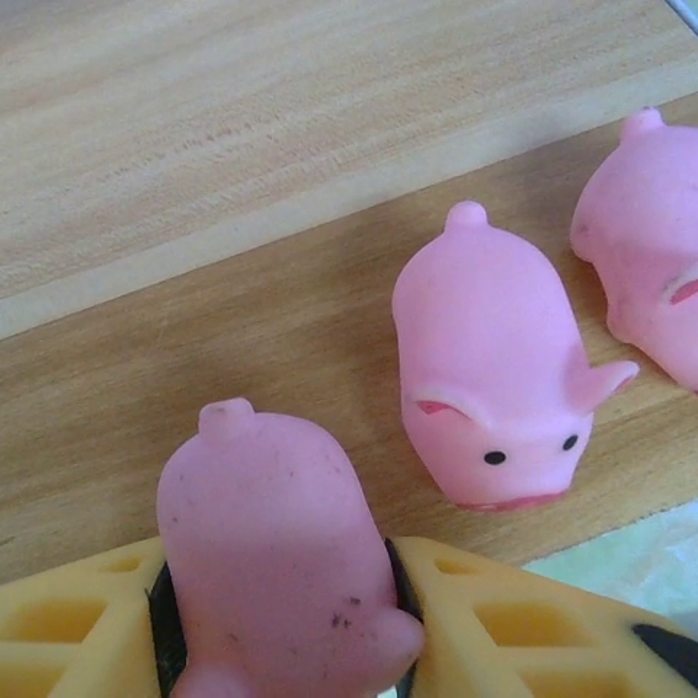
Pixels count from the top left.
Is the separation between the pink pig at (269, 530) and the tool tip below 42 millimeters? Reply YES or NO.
YES
